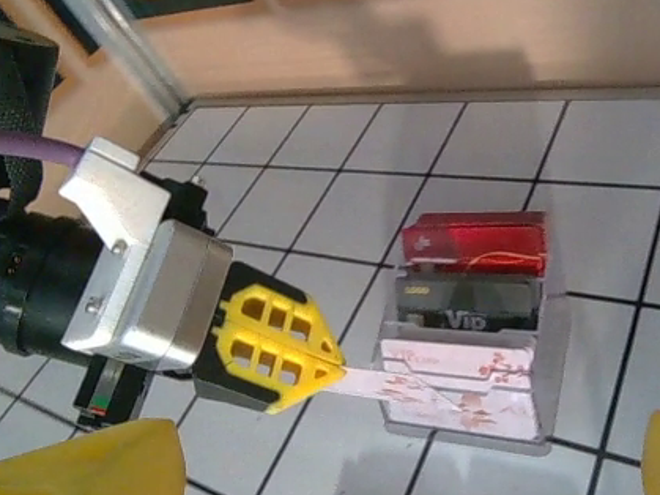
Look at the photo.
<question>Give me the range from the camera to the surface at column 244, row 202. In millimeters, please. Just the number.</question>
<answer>645</answer>
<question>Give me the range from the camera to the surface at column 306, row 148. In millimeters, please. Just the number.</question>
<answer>657</answer>
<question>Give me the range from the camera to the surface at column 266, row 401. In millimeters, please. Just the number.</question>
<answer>263</answer>
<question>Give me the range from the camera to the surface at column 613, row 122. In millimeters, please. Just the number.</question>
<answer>484</answer>
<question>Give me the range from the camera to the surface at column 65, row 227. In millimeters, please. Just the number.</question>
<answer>258</answer>
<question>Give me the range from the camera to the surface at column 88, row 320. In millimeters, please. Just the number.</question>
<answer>203</answer>
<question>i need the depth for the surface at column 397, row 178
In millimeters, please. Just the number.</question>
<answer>561</answer>
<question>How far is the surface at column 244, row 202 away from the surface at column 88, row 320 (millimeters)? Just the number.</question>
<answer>447</answer>
